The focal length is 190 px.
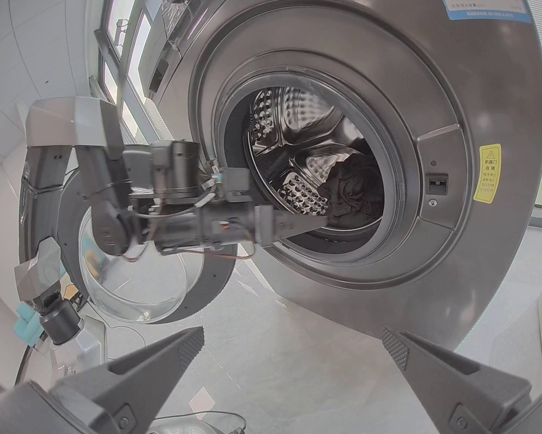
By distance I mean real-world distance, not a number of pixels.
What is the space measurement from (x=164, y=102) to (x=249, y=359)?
0.734m

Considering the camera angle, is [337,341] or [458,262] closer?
[458,262]

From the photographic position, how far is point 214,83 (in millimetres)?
242

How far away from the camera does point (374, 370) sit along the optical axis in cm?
34.5

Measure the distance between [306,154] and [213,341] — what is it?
29.80 inches

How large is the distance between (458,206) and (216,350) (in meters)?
0.787

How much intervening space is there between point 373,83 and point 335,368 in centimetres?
58.4

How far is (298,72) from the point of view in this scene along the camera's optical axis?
165 millimetres

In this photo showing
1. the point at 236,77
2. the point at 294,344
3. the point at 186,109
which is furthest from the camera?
the point at 294,344

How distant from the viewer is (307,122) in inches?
20.10

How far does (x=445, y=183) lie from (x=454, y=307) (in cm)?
20.3

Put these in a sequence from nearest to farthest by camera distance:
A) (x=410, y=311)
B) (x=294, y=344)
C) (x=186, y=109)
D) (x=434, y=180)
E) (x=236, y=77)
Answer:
(x=434, y=180) < (x=236, y=77) < (x=410, y=311) < (x=186, y=109) < (x=294, y=344)

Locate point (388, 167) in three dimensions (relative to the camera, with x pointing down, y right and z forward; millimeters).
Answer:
(-51, 115, 168)

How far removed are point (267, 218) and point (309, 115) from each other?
1.366ft

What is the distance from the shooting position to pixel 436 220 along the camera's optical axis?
0.158m

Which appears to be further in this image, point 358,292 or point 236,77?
point 358,292

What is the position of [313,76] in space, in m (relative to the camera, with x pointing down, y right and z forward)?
(-0.136, 0.037, 0.159)

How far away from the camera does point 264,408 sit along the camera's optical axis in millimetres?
374

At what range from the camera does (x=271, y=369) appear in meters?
0.469

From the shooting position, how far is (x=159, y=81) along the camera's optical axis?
1.000 feet

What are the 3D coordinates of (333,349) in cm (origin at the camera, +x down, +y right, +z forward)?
(37.0, 17.0, 44.3)

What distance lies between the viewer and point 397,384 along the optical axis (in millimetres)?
289
